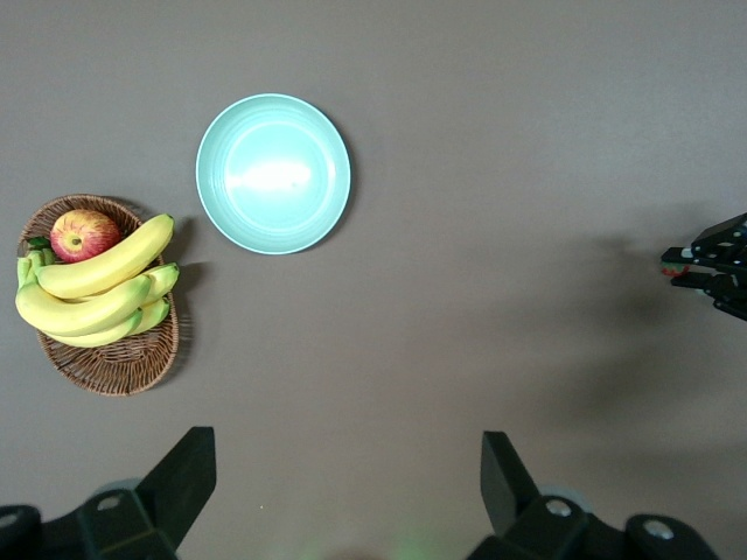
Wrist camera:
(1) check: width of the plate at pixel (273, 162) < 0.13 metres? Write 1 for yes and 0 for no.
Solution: 0
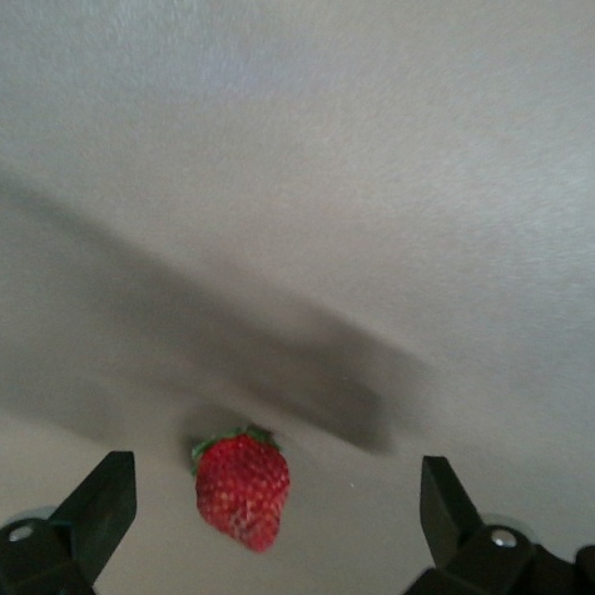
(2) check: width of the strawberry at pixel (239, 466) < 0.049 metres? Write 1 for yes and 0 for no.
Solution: 1
